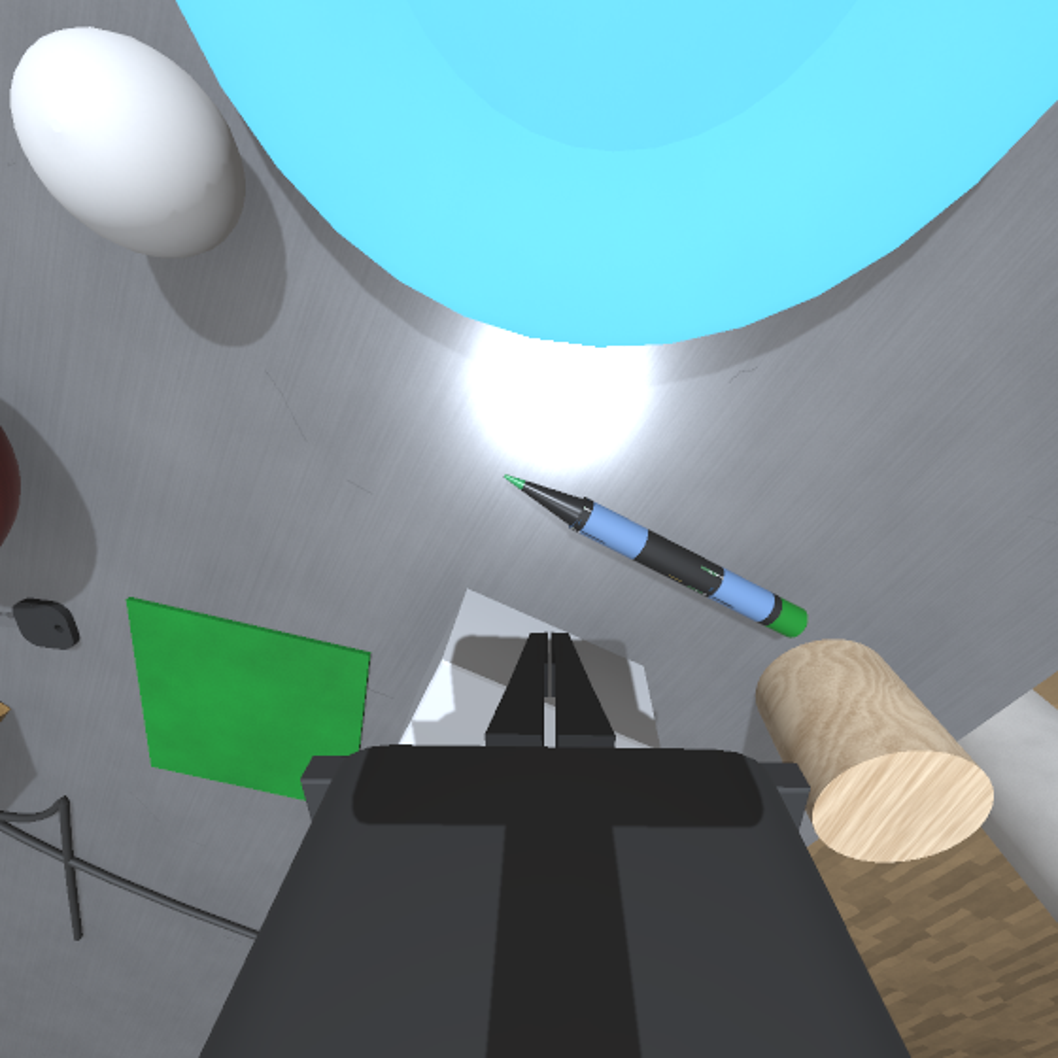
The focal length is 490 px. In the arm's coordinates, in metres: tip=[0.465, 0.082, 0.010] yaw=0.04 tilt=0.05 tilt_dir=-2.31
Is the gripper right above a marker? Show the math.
Marker: at (669, 558)
Where the gripper would land: (553, 567)
Gap right in the picture ≈ 0.038 m
Gap up in the picture ≈ 0.010 m
Picture right, in the arm's axes = (cos(yaw), sin(yaw)) = (cos(0.04), sin(0.04)) = (0.999, 0.040)
Picture up, in the arm's axes = (-sin(yaw), cos(yaw)) = (-0.040, 0.999)
Move = gap right × picture right + gap up × picture up = 0.038 × (0.999, 0.040) + 0.010 × (-0.040, 0.999) = (0.038, 0.012) m
Goal = tip + move = (0.465, 0.082) + (0.038, 0.012) = (0.503, 0.094) m
Distance to move = √(0.038² + 0.012²) = 0.040 m
Lined up (within 0.02 m)? 0.040 ≥ 0.02, so no
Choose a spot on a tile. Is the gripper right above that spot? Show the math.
Tile: at (242, 698)
Where the gripper would land: (553, 567)
Gap right in the picture ≈ -0.138 m
Gap up in the picture ≈ -0.067 m
Picture right, in the arm's axes = (cos(yaw), sin(yaw)) = (cos(0.04), sin(0.04)) = (0.999, 0.040)
Picture up, in the arm's axes = (-sin(yaw), cos(yaw)) = (-0.040, 0.999)
Move = gap right × picture right + gap up × picture up = -0.138 × (0.999, 0.040) + (-0.067) × (-0.040, 0.999) = (-0.135, -0.072) m
Goal = tip + move = (0.465, 0.082) + (-0.135, -0.072) = (0.330, 0.010) m
Distance to move = √((-0.135)² + (-0.072)²) = 0.153 m
Lined up (within 0.02 m)? 0.153 ≥ 0.02, so no
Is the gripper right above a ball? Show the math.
Ball: at (127, 142)
Where the gripper would land: (553, 567)
Gap right in the picture ≈ -0.086 m
Gap up in the picture ≈ 0.121 m
Picture right, in the arm's axes = (cos(yaw), sin(yaw)) = (cos(0.04), sin(0.04)) = (0.999, 0.040)
Picture up, in the arm's axes = (-sin(yaw), cos(yaw)) = (-0.040, 0.999)
Move = gap right × picture right + gap up × picture up = -0.086 × (0.999, 0.040) + 0.121 × (-0.040, 0.999) = (-0.091, 0.117) m
Goal = tip + move = (0.465, 0.082) + (-0.091, 0.117) = (0.374, 0.199) m
Distance to move = √((-0.091)² + 0.117²) = 0.148 m
Lined up (within 0.02 m)? 0.148 ≥ 0.02, so no
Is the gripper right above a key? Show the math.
Key: at (42, 624)
Where the gripper would land: (553, 567)
Gap right in the picture ≈ -0.214 m
Gap up in the picture ≈ -0.028 m
Picture right, in the arm's axes = (cos(yaw), sin(yaw)) = (cos(0.04), sin(0.04)) = (0.999, 0.040)
Picture up, in the arm's axes = (-sin(yaw), cos(yaw)) = (-0.040, 0.999)
Move = gap right × picture right + gap up × picture up = -0.214 × (0.999, 0.040) + (-0.028) × (-0.040, 0.999) = (-0.213, -0.037) m
Goal = tip + move = (0.465, 0.082) + (-0.213, -0.037) = (0.252, 0.045) m
Distance to move = √((-0.213)² + (-0.037)²) = 0.216 m
Lined up (within 0.02 m)? 0.216 ≥ 0.02, so no
